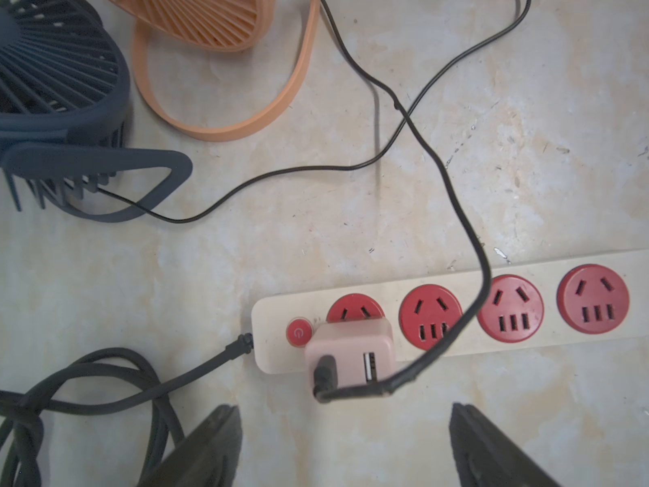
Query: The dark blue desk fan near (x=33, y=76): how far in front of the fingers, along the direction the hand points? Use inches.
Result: 3.5 inches
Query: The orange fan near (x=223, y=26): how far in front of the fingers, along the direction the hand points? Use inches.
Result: 5.8 inches
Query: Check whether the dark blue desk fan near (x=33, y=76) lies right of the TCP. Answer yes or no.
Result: No
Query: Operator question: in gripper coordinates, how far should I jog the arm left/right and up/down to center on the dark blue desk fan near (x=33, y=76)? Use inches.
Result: Left 5.6 inches; up 4.0 inches
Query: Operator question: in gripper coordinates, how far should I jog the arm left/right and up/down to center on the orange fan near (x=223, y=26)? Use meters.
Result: Left 0.069 meters; up 0.131 meters
